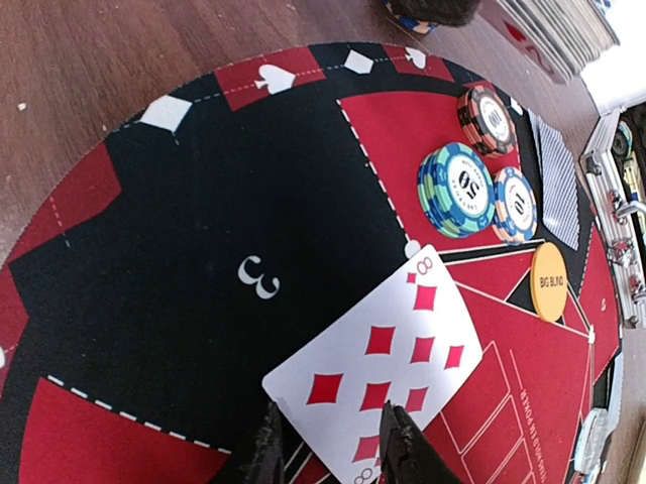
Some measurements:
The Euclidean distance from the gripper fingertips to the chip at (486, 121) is 15 centimeters.
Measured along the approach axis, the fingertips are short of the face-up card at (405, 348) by 3 centimeters.
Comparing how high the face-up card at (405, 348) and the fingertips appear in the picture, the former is higher.
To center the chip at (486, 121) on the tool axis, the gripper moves 8 centimeters right and 8 centimeters up.
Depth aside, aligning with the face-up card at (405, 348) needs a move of 3 centimeters right and 0 centimeters up.
